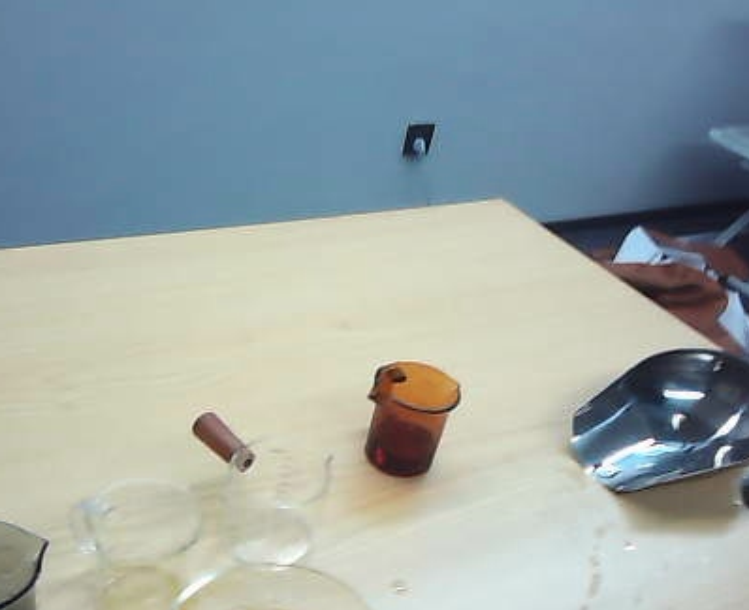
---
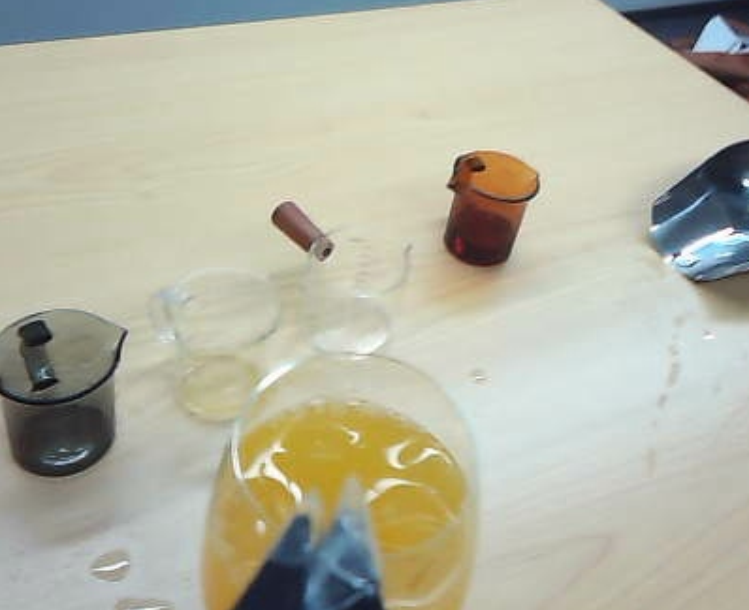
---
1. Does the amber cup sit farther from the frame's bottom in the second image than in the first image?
yes
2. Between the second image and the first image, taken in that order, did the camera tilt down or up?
up
